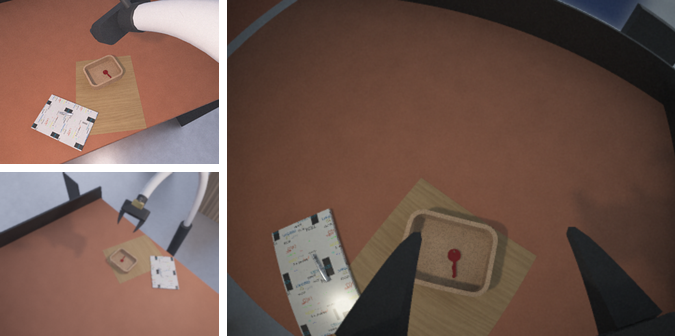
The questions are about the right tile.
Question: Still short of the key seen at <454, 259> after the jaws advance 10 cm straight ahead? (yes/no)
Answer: Yes

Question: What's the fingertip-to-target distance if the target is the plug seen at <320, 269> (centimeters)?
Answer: 37.9

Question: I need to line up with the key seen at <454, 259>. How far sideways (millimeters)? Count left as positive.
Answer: 52

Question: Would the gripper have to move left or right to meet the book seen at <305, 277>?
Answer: left

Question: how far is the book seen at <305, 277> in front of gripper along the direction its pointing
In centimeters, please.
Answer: 8.8

